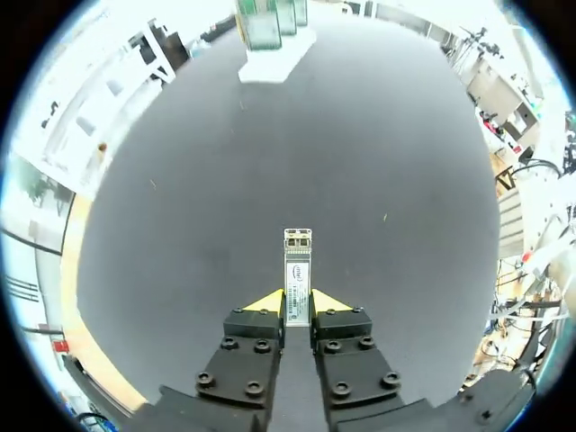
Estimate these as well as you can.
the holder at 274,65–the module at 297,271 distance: 325 millimeters.
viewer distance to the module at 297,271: 101 millimeters.
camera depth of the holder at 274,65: 241 millimeters.
